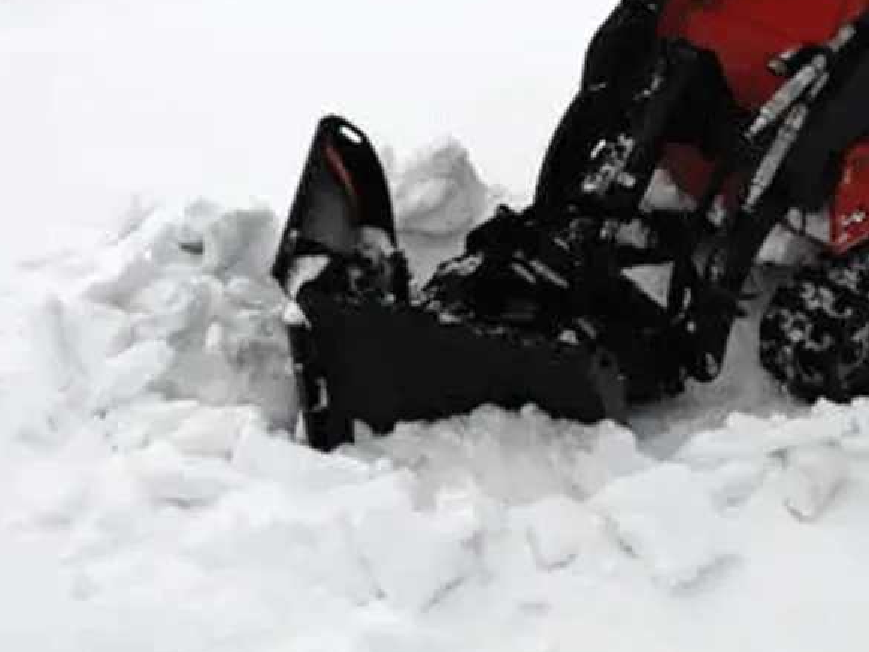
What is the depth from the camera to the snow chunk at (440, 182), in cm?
355.5
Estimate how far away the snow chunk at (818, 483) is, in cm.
251.6
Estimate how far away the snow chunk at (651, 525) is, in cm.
243.0
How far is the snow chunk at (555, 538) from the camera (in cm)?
242.6
